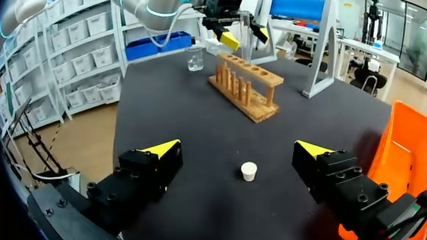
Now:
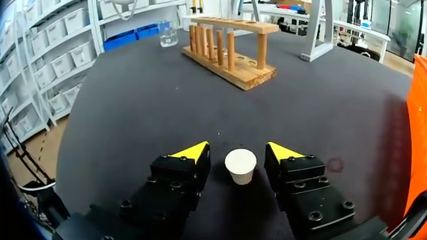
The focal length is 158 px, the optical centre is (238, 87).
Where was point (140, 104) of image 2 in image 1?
[181, 126]
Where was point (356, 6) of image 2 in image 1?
[370, 24]
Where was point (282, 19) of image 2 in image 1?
[298, 35]
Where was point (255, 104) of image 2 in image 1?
[261, 134]
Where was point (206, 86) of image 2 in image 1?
[228, 117]
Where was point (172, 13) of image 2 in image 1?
[192, 25]
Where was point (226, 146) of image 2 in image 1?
[241, 159]
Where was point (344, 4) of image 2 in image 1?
[360, 19]
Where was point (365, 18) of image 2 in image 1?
[378, 36]
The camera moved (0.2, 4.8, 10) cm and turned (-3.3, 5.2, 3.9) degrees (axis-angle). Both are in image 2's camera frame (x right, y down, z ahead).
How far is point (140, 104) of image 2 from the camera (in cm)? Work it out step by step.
Match in image 1: (181, 126)
Lens distortion: too large to triangulate
Estimated depth ≈ 19.7 cm
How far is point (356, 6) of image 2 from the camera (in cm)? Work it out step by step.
Match in image 1: (370, 24)
Lens distortion: too large to triangulate
Estimated depth ≈ 205.2 cm
